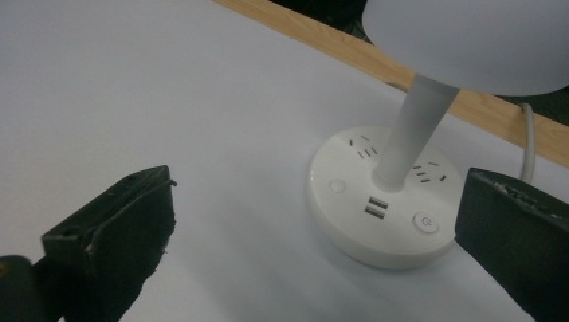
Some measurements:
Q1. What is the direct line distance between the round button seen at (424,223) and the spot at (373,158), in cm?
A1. approximately 6.0 centimetres

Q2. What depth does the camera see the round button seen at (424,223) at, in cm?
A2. approximately 19.2 centimetres

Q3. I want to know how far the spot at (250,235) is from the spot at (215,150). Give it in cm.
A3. approximately 9.0 centimetres

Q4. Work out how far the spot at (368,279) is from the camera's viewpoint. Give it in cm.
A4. approximately 19.8 centimetres

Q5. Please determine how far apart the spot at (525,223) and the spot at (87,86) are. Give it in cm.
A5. approximately 38.6 centimetres

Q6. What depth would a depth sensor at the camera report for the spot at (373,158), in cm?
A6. approximately 22.6 centimetres

